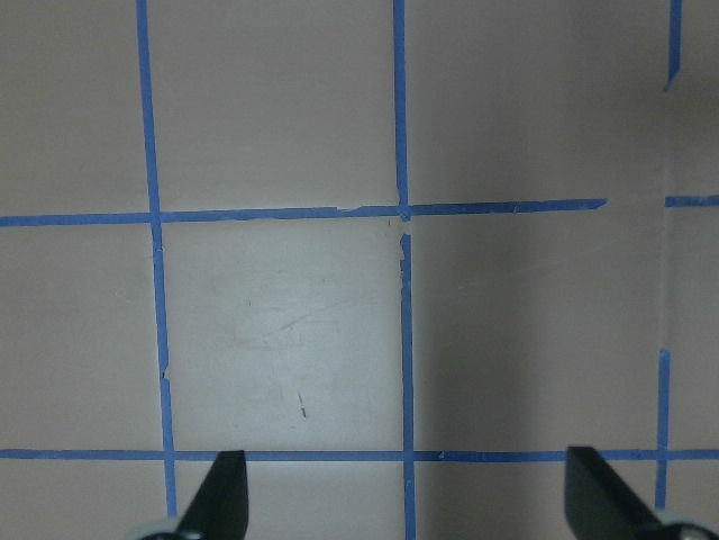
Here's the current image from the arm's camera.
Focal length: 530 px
Prompt: Please report the distance between the lens and the point at (680, 515).
A) 51.4 cm
B) 28.0 cm
Response: A) 51.4 cm

Prompt: Work out how far the point at (200, 123) is from the camera's viewpoint.
A) 22.8 cm
B) 48.5 cm
C) 103.4 cm
Response: B) 48.5 cm

Prompt: Measure how far the point at (680, 515) and the point at (646, 224) are from each other.
A) 14.1 cm
B) 29.1 cm
Response: B) 29.1 cm

Prompt: Is the point at (508, 461) more than 100 cm from where the picture was taken?
A) Yes
B) No
Response: B) No

Prompt: What distance separates the point at (84, 316) from the camera?
A) 52.0 cm
B) 25.7 cm
Response: A) 52.0 cm

Prompt: i need the depth for the point at (315, 330)
A) 50.9 cm
B) 24.5 cm
Response: A) 50.9 cm

Prompt: Estimate the camera's range to the point at (284, 204).
A) 49.2 cm
B) 24.5 cm
Response: A) 49.2 cm

Prompt: Can you tell how far the point at (646, 224) is from the camera?
A) 22.8 cm
B) 47.6 cm
Response: B) 47.6 cm

